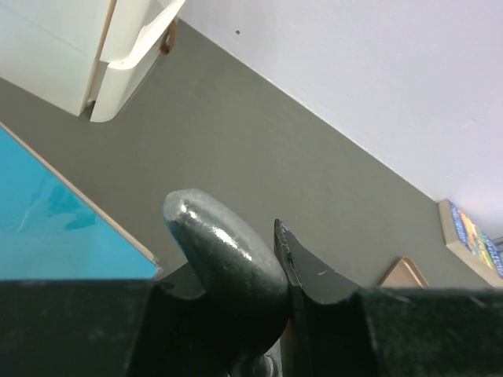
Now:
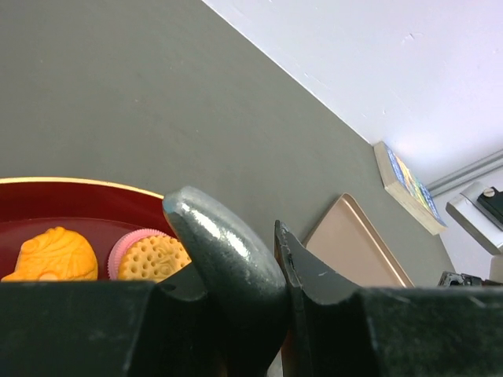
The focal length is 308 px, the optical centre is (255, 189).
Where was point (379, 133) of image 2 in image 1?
[444, 192]
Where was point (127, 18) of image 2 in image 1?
[250, 137]
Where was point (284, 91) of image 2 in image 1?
[356, 166]
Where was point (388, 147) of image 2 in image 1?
[453, 204]
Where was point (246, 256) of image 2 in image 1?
moved
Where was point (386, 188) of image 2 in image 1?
[448, 246]
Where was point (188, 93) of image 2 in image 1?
[288, 188]
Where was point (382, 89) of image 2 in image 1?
[446, 159]
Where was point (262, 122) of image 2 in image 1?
[338, 200]
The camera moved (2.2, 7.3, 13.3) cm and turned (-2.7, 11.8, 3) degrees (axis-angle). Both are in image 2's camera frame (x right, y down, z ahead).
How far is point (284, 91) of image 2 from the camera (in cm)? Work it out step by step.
In image 1: (356, 166)
Lens distortion: small
Corrected for the turn = (356, 166) rotated by (2.7, -11.8, -3) degrees = (288, 149)
Disparity in y = 149 - 91 = 58 px
Pixels from centre = 149 - 189 = -40 px
Depth = (focal length * move down - pixels from centre * move ahead) / disparity = (308 * 7.3 - (-40) * 13.3) / 58 = (2248.4 - (-532)) / 58 = 2780.4 / 58 = 47.9 cm
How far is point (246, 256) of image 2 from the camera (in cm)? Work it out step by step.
In image 1: it moved, so can't triangulate
Depth: about 7.0 cm
